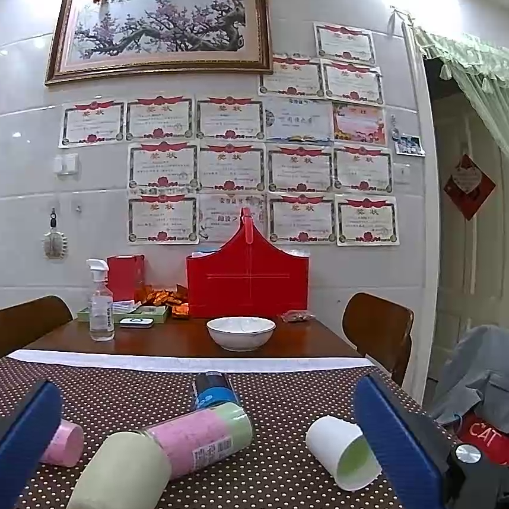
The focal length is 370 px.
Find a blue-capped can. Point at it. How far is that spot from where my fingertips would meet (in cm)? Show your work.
Where the fingertips would meet: at (210, 376), depth ~ 12.9 cm
Blue-capped can: at (215, 388), depth ~ 48.7 cm
Forward = object depth - fingertip depth = 48.7 - 12.9 = 35.8 cm
Right of the fingertips ~ 0.9 cm
Down from the fingertips ~ 11.8 cm
Distance = sqrt(forward**2 + right**2 + down**2) = sqrt(35.8**2 + 0.9**2 + 11.8**2) = 37.7 cm
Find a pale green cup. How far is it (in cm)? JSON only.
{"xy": [117, 493], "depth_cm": 25.9}
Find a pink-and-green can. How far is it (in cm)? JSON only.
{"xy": [206, 437], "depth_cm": 36.6}
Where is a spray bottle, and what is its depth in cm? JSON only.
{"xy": [100, 301], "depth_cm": 94.4}
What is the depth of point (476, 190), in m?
1.776
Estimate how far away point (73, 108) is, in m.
1.357
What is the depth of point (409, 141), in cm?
133.0
